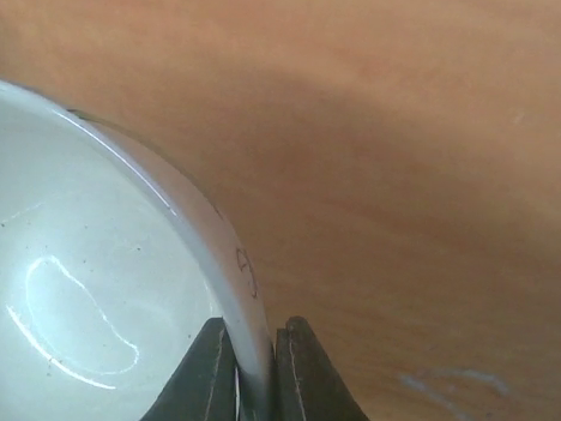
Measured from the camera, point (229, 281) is 3 inches away.
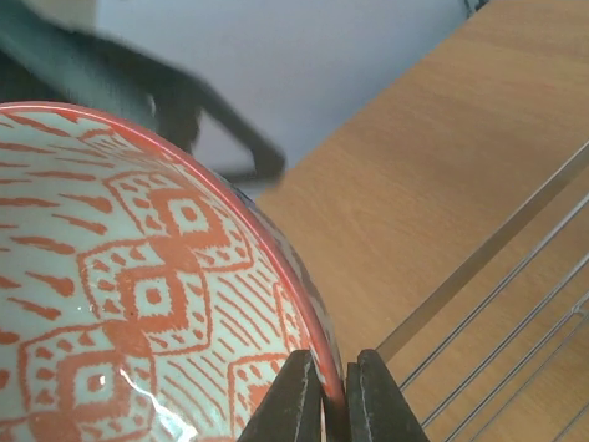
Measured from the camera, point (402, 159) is 19 inches away.
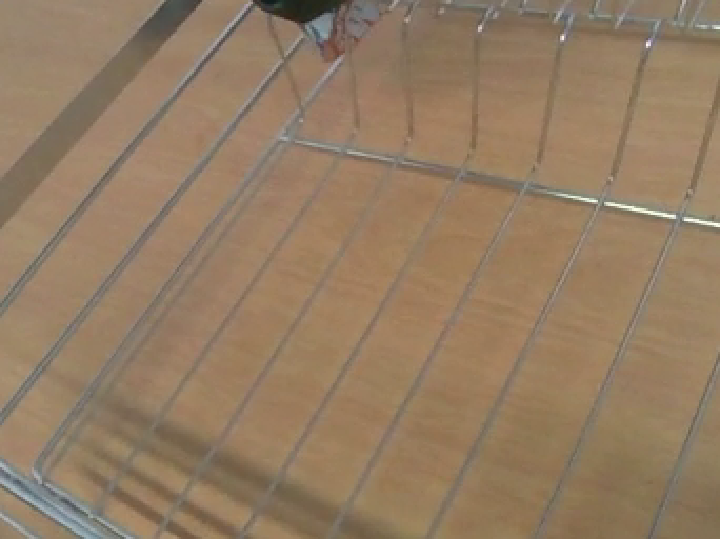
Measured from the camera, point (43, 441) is 14 inches away.
